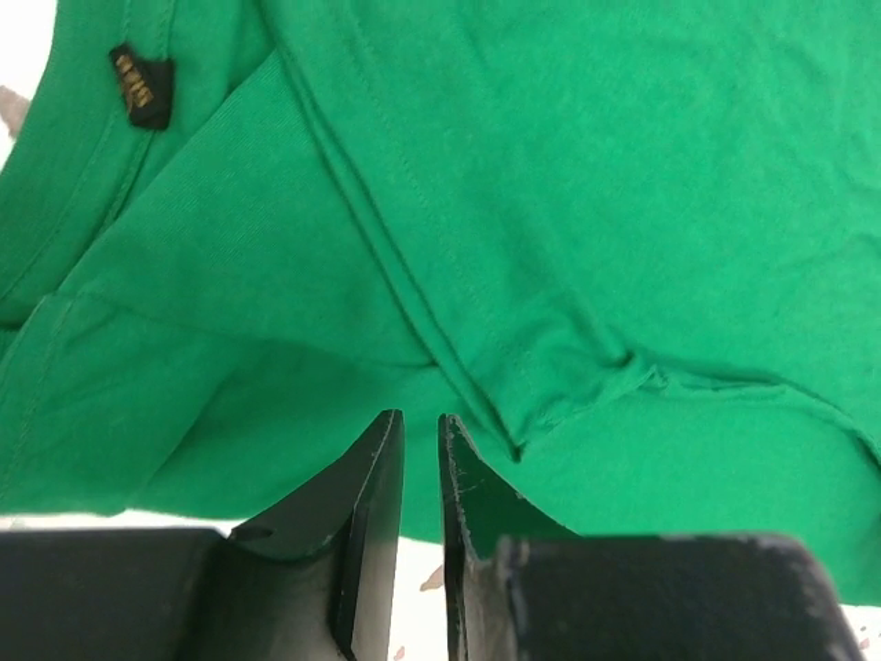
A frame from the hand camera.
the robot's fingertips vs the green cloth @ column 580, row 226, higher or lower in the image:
Lower
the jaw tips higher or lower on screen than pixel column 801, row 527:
Higher
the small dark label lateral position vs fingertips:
Left 2.6 in
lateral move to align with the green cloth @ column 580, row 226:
Right 2.3 in
